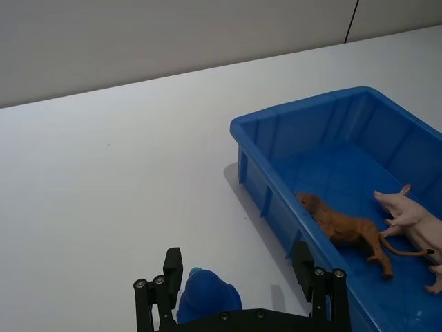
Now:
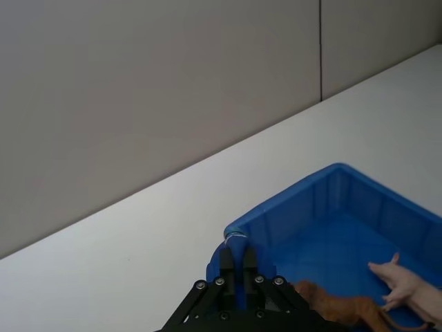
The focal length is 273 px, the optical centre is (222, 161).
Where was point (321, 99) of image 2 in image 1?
[345, 41]
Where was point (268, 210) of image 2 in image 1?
[284, 113]
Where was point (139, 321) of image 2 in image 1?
[113, 204]
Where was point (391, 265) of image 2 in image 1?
[399, 195]
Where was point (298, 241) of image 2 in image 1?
[301, 161]
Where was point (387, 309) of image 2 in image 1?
[384, 235]
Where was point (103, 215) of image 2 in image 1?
[86, 99]
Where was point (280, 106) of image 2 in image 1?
[302, 33]
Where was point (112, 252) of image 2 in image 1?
[91, 134]
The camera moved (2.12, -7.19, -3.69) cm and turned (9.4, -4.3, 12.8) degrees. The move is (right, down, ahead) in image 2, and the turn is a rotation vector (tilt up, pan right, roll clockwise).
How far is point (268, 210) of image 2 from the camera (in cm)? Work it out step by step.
Same point in image 1: (284, 113)
Lens distortion: small
Corrected for the turn = (284, 113) rotated by (-9.4, 4.3, -12.8) degrees = (297, 143)
Shift in y = 143 - 210 = -67 px
Pixels from centre = 143 - 161 = -18 px
Depth = (focal length * move down - pixels from centre * move ahead) / shift = (273 * (-7.19) - (-18) * (-3.69)) / (-67) = (-1962.87 - 66.42) / (-67) = -2029.29 / (-67) = 30.3 cm
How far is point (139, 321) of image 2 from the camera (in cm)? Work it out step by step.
Same point in image 1: (113, 204)
Lens distortion: small
Corrected for the turn = (113, 204) rotated by (-9.4, 4.3, -12.8) degrees = (149, 271)
Shift in y = 271 - 321 = -50 px
Pixels from centre = 271 - 161 = 110 px
Depth = (focal length * move down - pixels from centre * move ahead) / shift = (273 * (-7.19) - 110 * (-3.69)) / (-50) = (-1962.87 - (-405.9)) / (-50) = -1556.97 / (-50) = 31.1 cm
